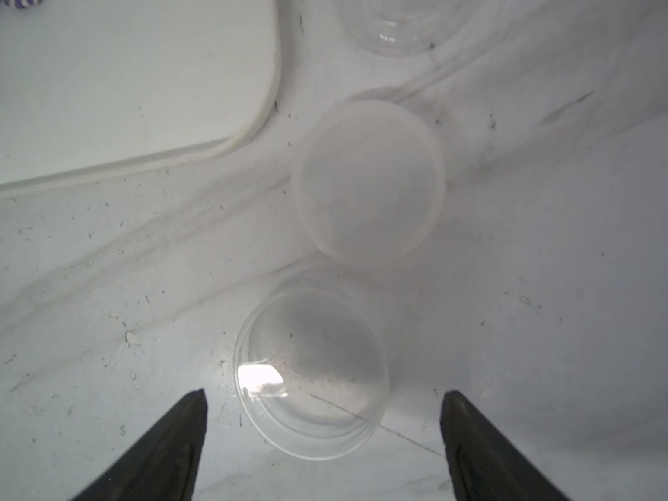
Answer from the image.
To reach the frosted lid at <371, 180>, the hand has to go right.
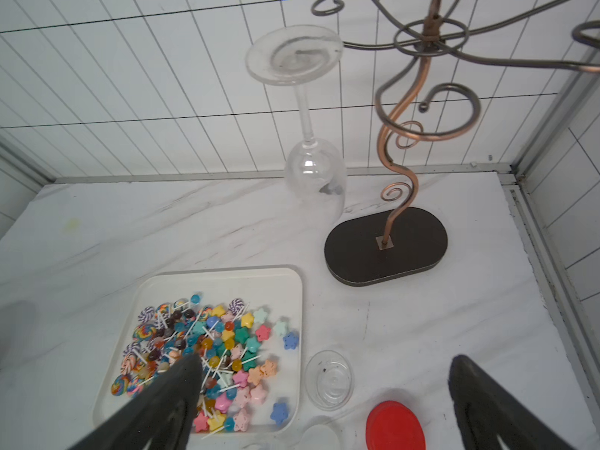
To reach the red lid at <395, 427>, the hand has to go right.
